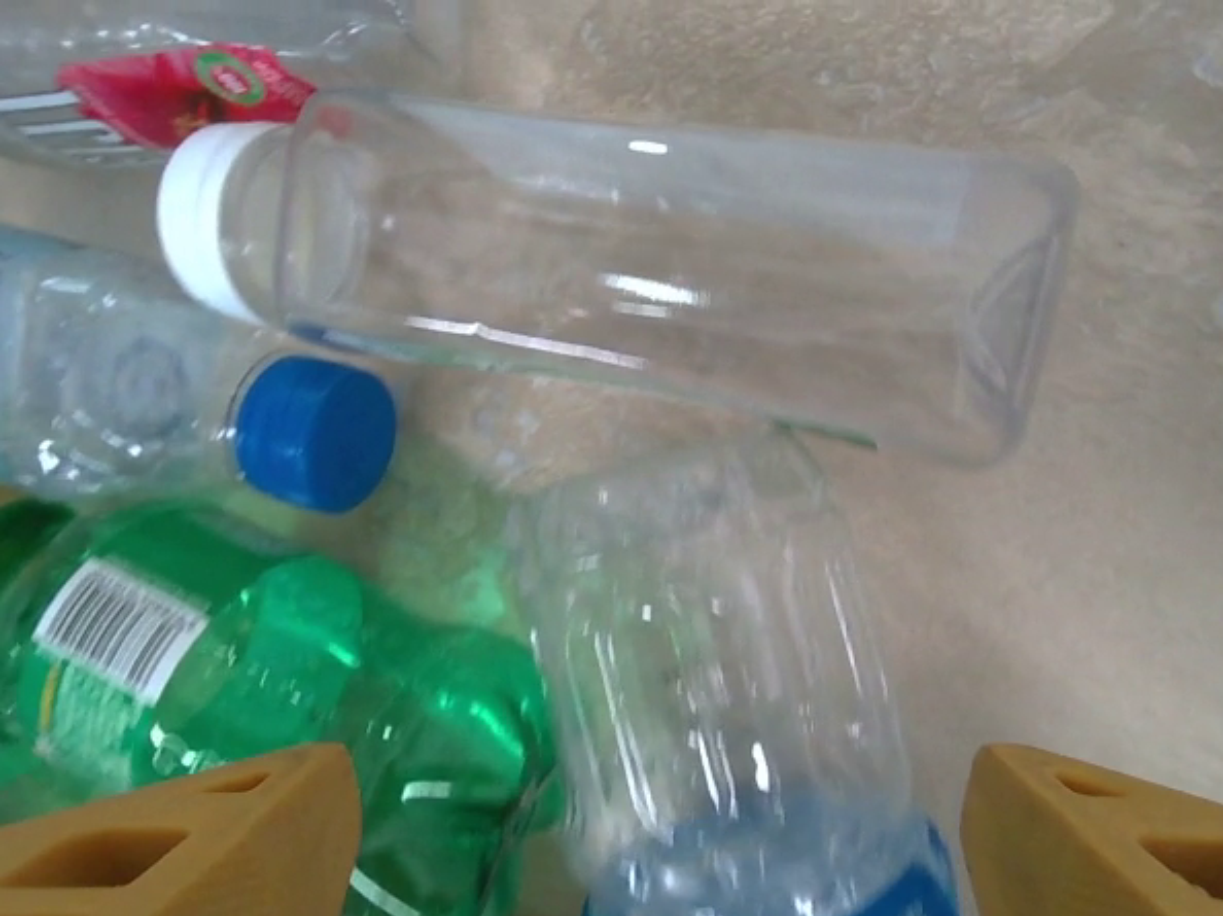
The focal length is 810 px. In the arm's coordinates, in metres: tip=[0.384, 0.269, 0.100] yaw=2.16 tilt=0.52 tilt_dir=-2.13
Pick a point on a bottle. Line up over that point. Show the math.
Bottle: pixel (752, 844)
Where the gripper would land: (754, 645)
Gap right in the image ≈ 0.006 m
Gap up in the image ≈ -0.023 m
Image right, in the arm's axes = (cos(yaw), sin(yaw)) = (cos(2.16), sin(2.16)) = (-0.556, 0.831)
Image up, in the arm's axes = (-sin(yaw), cos(yaw)) = (-0.831, -0.556)
Move = gap right × image right + gap up × image up = 0.006 × (-0.556, 0.831) + (-0.023) × (-0.831, -0.556) = (0.016, 0.018) m
New position = tip + move = (0.384, 0.269) + (0.016, 0.018) = (0.400, 0.287) m
Distance to move = √(0.016² + 0.018²) = 0.024 m
Lined up before the move (within 0.02 m)? 0.024 ≥ 0.02, so no
